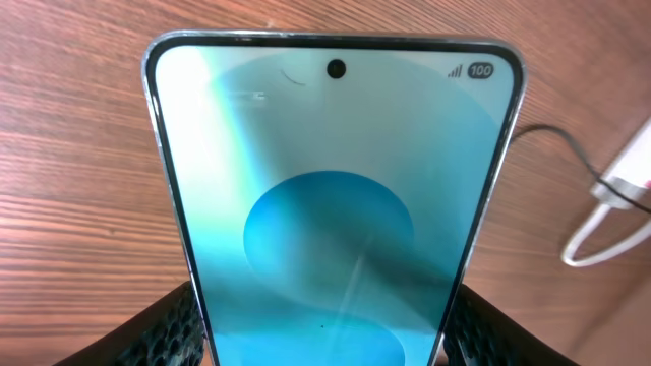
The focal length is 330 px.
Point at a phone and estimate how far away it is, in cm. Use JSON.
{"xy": [333, 133], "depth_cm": 6.4}
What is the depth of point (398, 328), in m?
0.09
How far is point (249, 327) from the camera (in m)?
0.09
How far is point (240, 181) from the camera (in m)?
0.07
